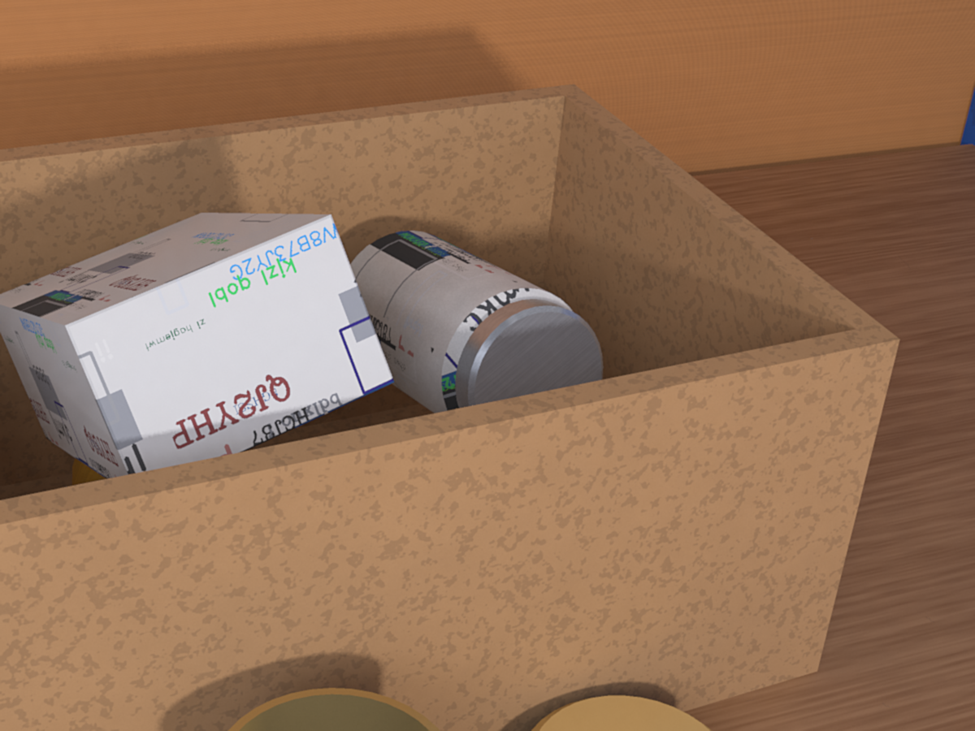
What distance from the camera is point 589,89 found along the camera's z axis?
1120mm

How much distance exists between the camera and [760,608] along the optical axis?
701 mm

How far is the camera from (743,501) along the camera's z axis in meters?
0.661

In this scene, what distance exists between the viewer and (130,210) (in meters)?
0.757

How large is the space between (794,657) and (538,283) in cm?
25.3

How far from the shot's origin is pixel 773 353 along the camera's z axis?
2.085 feet

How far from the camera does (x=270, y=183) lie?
0.782 metres

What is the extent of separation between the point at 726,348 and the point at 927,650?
166mm

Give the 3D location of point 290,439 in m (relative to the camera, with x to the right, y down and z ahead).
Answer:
(-0.099, 0.037, 0.854)

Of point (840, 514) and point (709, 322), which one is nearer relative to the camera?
point (840, 514)

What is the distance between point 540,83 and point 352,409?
32.5 cm

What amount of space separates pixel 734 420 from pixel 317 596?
170mm

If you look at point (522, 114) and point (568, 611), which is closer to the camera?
point (568, 611)

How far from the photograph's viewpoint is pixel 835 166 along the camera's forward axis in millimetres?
1206

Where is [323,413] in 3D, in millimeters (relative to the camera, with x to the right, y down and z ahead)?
(-58, 17, 599)

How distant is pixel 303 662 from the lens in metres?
0.597

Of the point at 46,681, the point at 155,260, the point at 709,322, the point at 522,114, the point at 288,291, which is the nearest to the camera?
the point at 46,681
